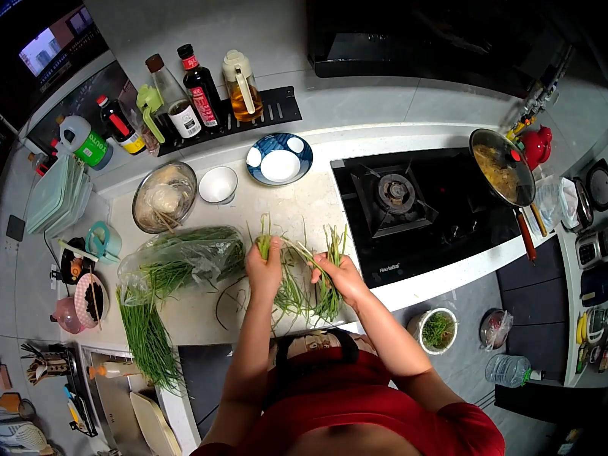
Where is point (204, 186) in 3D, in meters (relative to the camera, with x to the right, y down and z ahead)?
(-0.315, -0.135, 0.693)

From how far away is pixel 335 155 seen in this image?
30.94 inches

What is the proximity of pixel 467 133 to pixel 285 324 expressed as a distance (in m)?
1.06

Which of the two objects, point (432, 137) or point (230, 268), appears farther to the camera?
point (432, 137)

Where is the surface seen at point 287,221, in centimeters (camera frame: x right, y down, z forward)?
(-5.1, -1.9, 71.0)

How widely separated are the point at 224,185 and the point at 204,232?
0.18 metres

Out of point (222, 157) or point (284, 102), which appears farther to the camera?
point (222, 157)

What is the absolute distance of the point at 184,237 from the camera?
604 mm

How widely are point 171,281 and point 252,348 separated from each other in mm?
364

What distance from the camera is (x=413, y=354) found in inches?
13.71

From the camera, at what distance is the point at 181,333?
0.59 meters

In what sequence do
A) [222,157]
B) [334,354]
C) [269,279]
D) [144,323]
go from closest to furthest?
[269,279], [334,354], [144,323], [222,157]

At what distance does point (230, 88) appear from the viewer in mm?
487

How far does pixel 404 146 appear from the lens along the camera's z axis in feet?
2.62

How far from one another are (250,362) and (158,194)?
2.073 ft

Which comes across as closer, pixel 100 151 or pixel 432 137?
pixel 100 151

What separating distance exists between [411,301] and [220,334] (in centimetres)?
56.9

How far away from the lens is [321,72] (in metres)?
0.44

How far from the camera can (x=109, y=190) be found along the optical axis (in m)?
0.70

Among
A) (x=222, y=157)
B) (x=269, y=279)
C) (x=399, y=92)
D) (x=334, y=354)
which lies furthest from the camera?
(x=222, y=157)

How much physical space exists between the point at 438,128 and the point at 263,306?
0.91 metres

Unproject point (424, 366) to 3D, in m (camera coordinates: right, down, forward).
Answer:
(0.230, 0.254, 0.338)

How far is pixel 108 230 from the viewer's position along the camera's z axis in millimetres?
622
